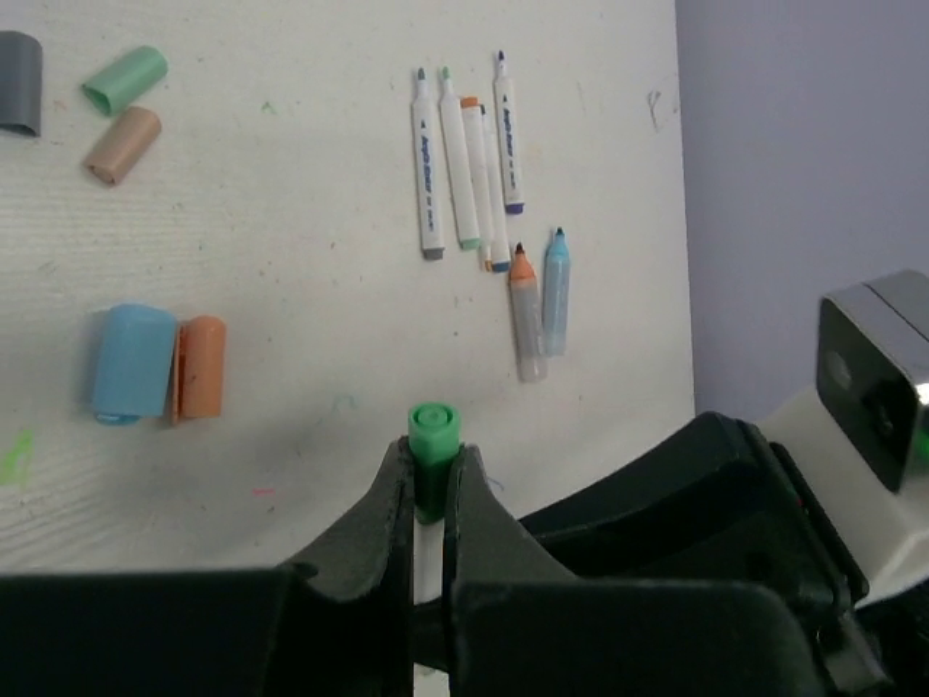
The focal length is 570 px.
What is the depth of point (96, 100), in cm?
20.4
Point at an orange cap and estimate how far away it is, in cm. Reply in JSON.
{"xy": [198, 341], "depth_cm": 21.9}
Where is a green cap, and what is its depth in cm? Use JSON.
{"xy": [433, 421], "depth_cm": 13.2}
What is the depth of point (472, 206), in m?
0.363
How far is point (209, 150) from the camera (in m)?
0.240
